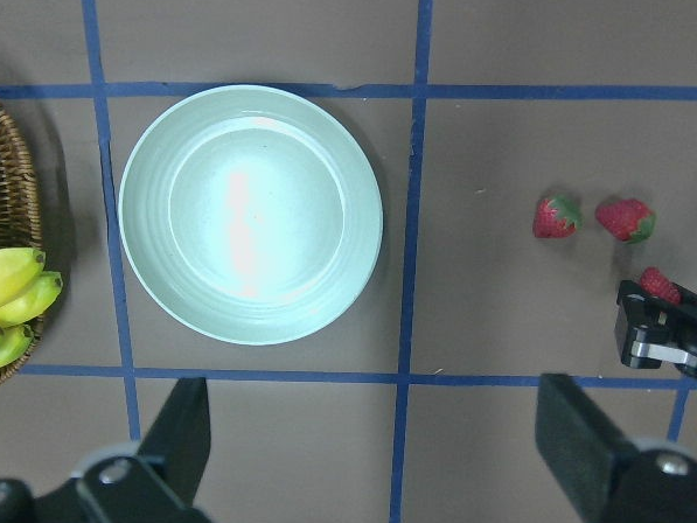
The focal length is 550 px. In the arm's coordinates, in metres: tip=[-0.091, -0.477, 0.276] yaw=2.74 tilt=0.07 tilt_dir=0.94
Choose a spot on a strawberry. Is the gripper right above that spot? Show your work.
Strawberry: at (628, 220)
Spot straight below the gripper: (361, 210)
Offset right in the picture ≈ 0.192 m
Offset up in the picture ≈ -0.007 m
Picture right, in the arm's axes = (cos(yaw), sin(yaw)) = (cos(2.74), sin(2.74)) = (-0.920, 0.391)
Picture up, in the arm's axes = (-sin(yaw), cos(yaw)) = (-0.391, -0.920)
Move = offset right × picture right + offset up × picture up = 0.192 × (-0.920, 0.391) + (-0.007) × (-0.391, -0.920) = (-0.174, 0.082) m
Target = tip + move = (-0.091, -0.477) + (-0.174, 0.082) = (-0.265, -0.395) m
Distance to move = √((-0.174)² + 0.082²) = 0.192 m
Lined up (within 0.02 m)? 0.192 ≥ 0.02, so no
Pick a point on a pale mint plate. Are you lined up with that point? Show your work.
Pale mint plate: at (251, 211)
Spot straight below the gripper: (361, 210)
Offset right in the picture ≈ -0.084 m
Offset up in the picture ≈ -0.001 m
Picture right, in the arm's axes = (cos(yaw), sin(yaw)) = (cos(2.74), sin(2.74)) = (-0.920, 0.391)
Picture up, in the arm's axes = (-sin(yaw), cos(yaw)) = (-0.391, -0.920)
Move = offset right × picture right + offset up × picture up = -0.084 × (-0.920, 0.391) + (-0.001) × (-0.391, -0.920) = (0.078, -0.032) m
Target = tip + move = (-0.091, -0.477) + (0.078, -0.032) = (-0.013, -0.509) m
Distance to move = √(0.078² + (-0.032)²) = 0.084 m
Lined up (within 0.02 m)? 0.084 ≥ 0.02, so no
